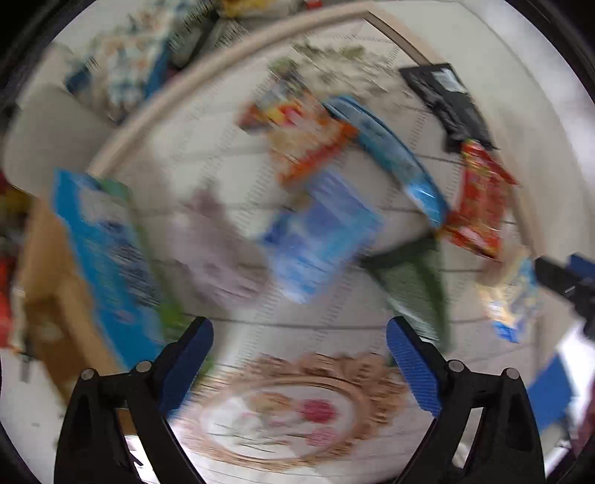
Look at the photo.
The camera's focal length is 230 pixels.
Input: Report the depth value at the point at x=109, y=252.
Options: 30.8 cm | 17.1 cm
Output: 17.1 cm
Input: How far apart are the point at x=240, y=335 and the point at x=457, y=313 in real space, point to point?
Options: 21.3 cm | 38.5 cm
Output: 21.3 cm
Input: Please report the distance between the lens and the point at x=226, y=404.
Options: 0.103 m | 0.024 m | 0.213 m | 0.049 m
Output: 0.213 m
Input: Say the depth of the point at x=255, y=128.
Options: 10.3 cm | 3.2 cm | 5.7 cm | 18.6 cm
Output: 18.6 cm
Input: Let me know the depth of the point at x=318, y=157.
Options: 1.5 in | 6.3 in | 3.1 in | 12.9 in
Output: 6.3 in
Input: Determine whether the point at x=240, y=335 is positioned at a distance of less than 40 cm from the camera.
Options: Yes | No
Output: Yes
